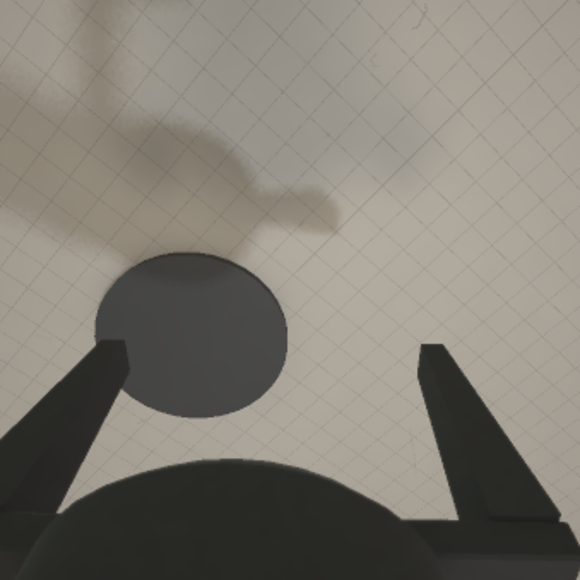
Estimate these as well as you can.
I want the depth gap: how far behind point (x=98, y=45) is point (x=242, y=334) (centimetres)? Roughly is fine.
6
The coaster @ (x=195, y=334) is how far from the camera (centimetres)? Roughly is fine.
21
What distance is point (x=435, y=33) from the camera at (centimetres)? Roughly is fine.
15
